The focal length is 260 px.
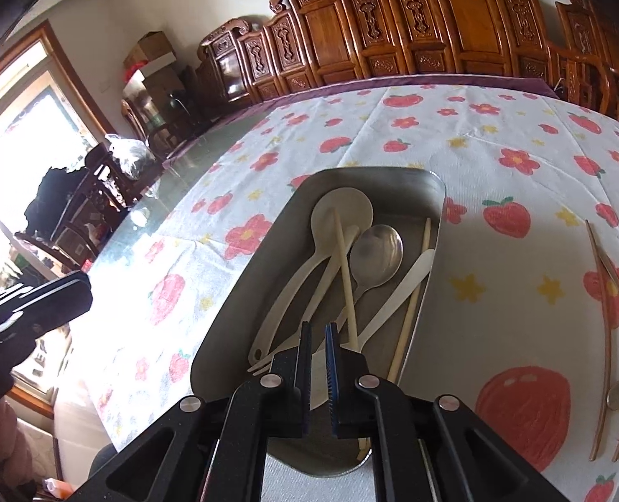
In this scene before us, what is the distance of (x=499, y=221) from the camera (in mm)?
181

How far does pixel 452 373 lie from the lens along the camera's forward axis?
0.424 feet

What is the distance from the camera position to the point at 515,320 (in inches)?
5.09

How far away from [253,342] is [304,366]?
11.1 cm

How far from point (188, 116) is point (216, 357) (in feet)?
5.943

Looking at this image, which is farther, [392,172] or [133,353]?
[133,353]

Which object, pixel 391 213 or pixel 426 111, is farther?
pixel 426 111

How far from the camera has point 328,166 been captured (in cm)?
33.2

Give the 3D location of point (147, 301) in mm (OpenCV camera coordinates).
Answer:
(-228, 67, 304)

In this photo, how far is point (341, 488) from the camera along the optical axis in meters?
0.105

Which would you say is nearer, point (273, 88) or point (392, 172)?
point (392, 172)

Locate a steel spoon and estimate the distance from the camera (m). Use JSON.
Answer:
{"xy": [376, 253], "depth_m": 0.186}

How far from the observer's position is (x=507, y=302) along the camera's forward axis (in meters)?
0.139

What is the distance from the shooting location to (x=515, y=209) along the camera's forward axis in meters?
0.181

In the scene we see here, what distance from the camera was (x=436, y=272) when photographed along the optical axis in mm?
178

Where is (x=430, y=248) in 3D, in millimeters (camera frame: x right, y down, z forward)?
(96, -3, 189)

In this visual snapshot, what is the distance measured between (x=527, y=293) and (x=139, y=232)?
659 mm

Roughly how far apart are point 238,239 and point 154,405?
0.214 metres
